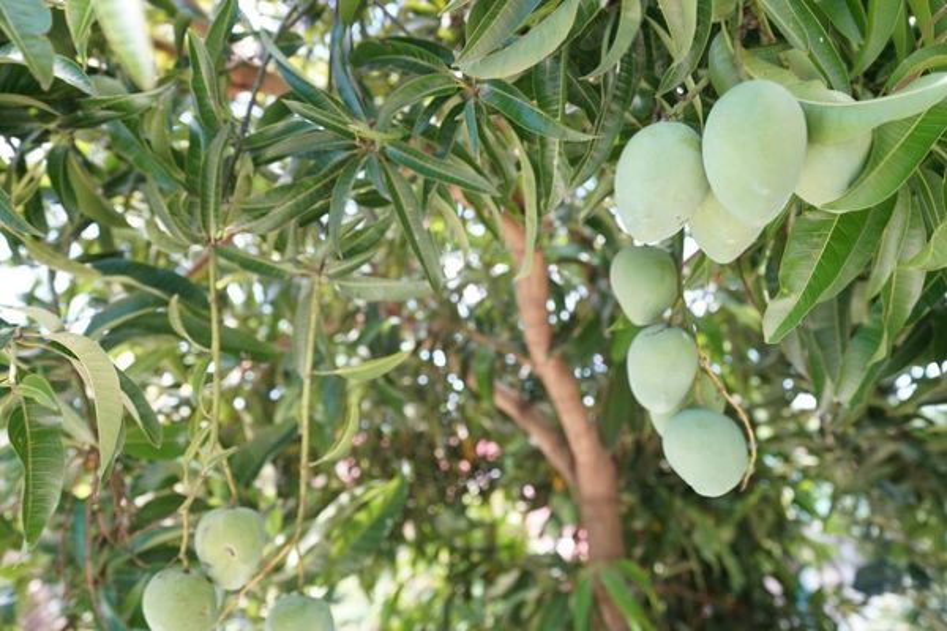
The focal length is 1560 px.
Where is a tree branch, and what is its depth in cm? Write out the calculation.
Position in the image: (537, 431)
Opposite edges: (494, 382), (575, 489)
Span in the image = sqrt((575 - 494)^2 + (489 - 382)^2) = 134 px
True span ≈ 24.1 cm
Depth = focal length * true span / span in the image = 1560 * 24.1 / 134 = 280.6 cm
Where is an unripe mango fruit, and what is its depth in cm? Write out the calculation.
Position in the image: (755, 150)
Opposite edges: (750, 224), (759, 81)
Span in the image = sqrt((759 - 750)^2 + (224 - 81)^2) = 143 px
True span ≈ 9.8 cm
Depth = focal length * true span / span in the image = 1560 * 9.8 / 143 = 106.9 cm
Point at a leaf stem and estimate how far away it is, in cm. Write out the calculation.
Position in the image: (739, 414)
Opposite edges: (701, 352), (755, 469)
Span in the image = sqrt((755 - 701)^2 + (469 - 352)^2) = 129 px
True span ≈ 10.9 cm
Depth = focal length * true span / span in the image = 1560 * 10.9 / 129 = 131.8 cm
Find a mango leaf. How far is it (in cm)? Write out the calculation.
Position in the image: (100, 392)
Opposite edges: (79, 335), (109, 470)
Span in the image = sqrt((109 - 79)^2 + (470 - 335)^2) = 138 px
True span ≈ 11.2 cm
Depth = focal length * true span / span in the image = 1560 * 11.2 / 138 = 126.6 cm
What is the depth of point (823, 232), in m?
1.241
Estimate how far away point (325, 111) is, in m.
1.366
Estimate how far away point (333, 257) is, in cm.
158.9
